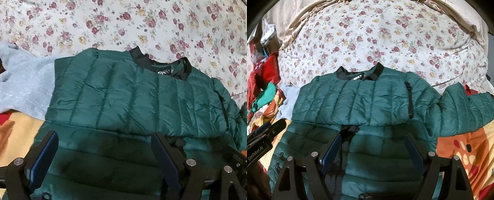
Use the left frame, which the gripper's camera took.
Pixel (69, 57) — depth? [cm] Looks like 30.0 cm.
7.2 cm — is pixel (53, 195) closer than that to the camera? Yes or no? no
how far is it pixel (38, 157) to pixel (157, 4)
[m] Straight line: 0.460 m.
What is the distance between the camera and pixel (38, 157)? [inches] The depth is 2.7 in.
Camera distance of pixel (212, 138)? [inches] Approximately 10.5 in.
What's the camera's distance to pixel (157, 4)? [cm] Approximately 35.6 cm.
